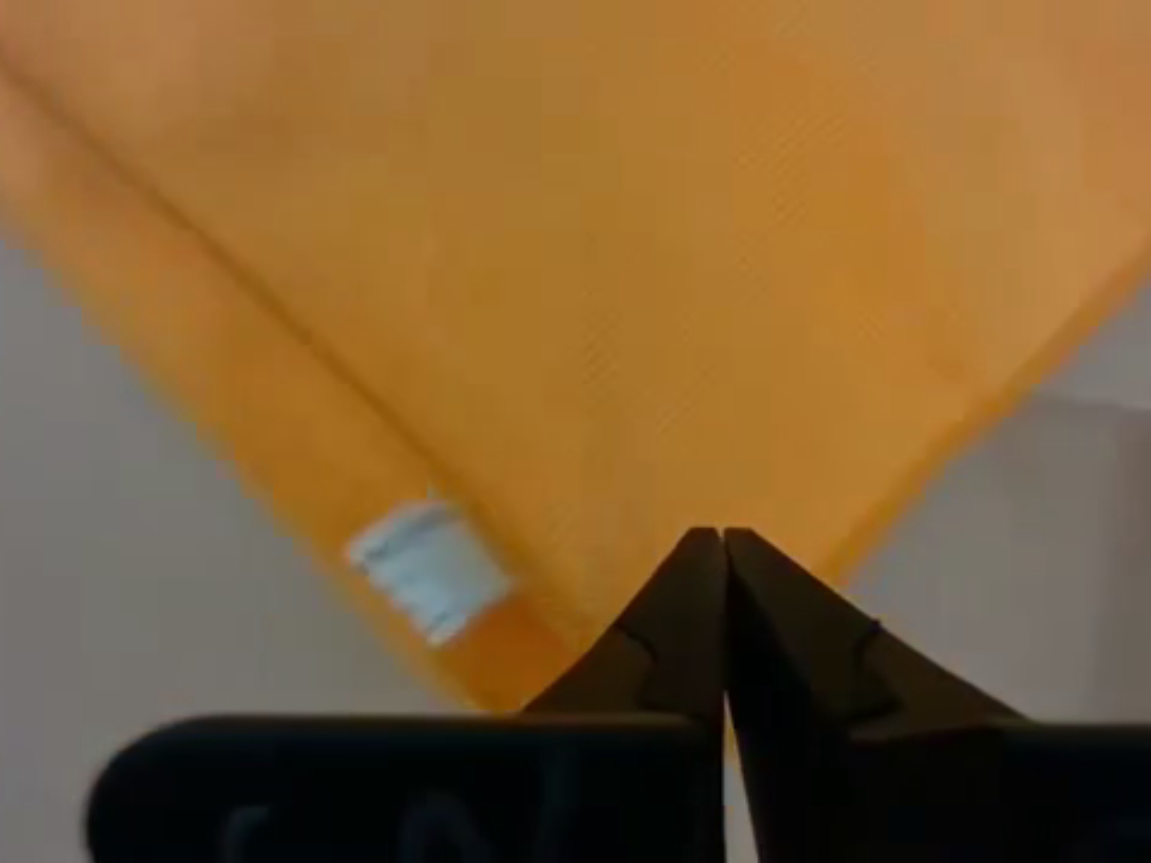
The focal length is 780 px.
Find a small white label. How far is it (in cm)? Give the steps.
Position in the image: (420, 554)
Opposite edges: (387, 516), (471, 620)
Apparent size = √((471 - 387)² + (620 - 516)²) = 134 px
Actual size ≈ 2.3 cm
Distance = focal length × actual size / apparent size = 780 × 2.3 / 134 = 13.4 cm
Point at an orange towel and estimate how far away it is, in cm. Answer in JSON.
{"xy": [617, 264], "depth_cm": 13.9}
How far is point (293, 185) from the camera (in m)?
0.129
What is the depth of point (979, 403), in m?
0.155
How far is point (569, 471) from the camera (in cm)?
13.9
